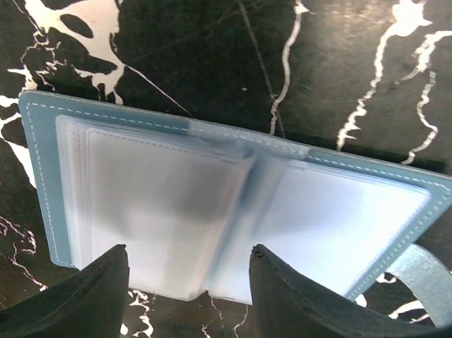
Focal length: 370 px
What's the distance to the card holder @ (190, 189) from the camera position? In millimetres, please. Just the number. 142
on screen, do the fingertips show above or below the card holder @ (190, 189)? below
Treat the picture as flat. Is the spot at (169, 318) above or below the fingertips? below
